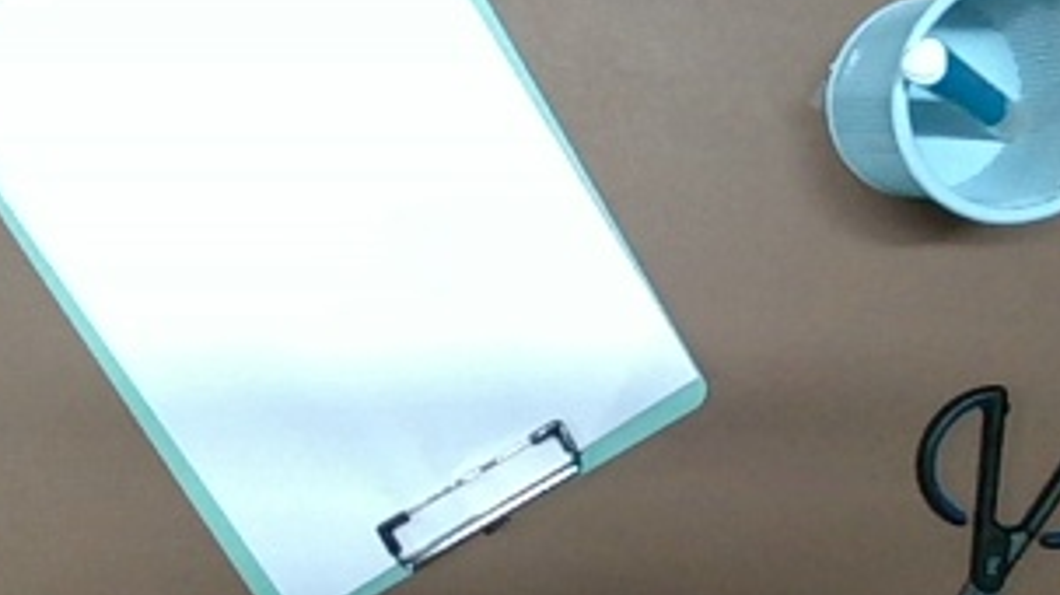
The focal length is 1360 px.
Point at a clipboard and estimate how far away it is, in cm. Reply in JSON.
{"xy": [246, 106], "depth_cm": 56.6}
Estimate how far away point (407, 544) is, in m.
0.605
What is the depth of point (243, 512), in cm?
60.7
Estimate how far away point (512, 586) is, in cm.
61.6
